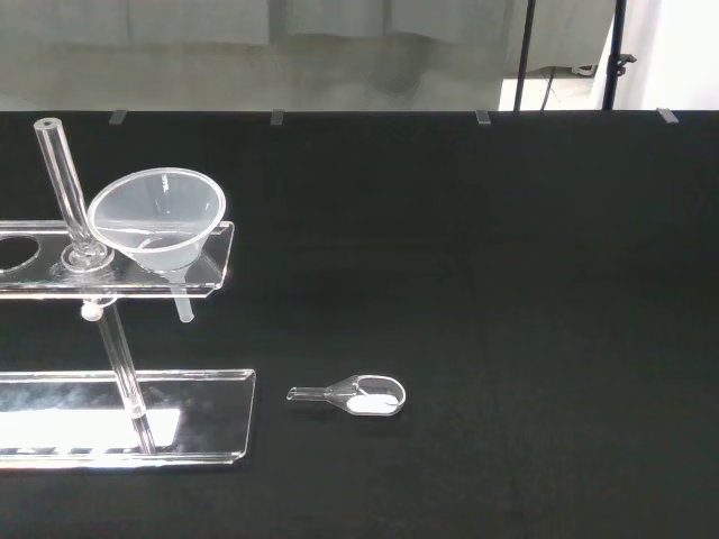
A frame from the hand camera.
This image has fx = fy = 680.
[request] I'd like the distance from the camera to the spot at (66, 241).
[reply] around 19.2 inches
[request] I'd like the distance from the camera to the spot at (479, 153).
[reply] around 37.9 inches
[request] I'd like the distance from the camera to the spot at (70, 444).
[reply] around 22.9 inches
[request] I'd like the distance from the camera to the spot at (583, 476).
[reply] around 22.4 inches
[request] I'd like the distance from the camera to the spot at (264, 103).
[reply] around 58.9 inches
[request] I'd like the distance from the camera to the spot at (233, 311).
[reply] around 27.9 inches
[request] what is distance of the spot at (109, 412) to the camera
[reply] around 23.9 inches
[request] The spot at (233, 311) and the spot at (109, 412): distance?
[reply] around 6.2 inches
